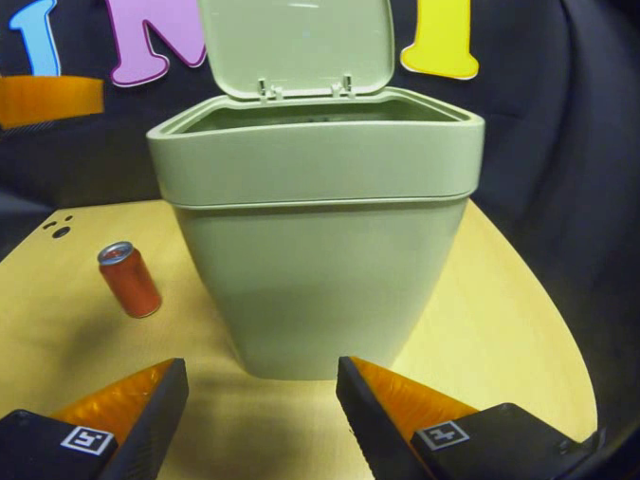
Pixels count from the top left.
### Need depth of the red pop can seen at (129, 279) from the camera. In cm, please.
Close to 33.1 cm.

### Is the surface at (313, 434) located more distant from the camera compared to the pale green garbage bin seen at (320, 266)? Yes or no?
yes

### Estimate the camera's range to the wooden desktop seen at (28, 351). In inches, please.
11.2 in from the camera.

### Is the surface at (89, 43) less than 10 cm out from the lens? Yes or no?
no

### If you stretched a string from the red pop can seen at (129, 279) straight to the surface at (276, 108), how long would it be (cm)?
That's roughly 29.7 cm.

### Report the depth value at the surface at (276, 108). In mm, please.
Roughly 283 mm from the viewpoint.

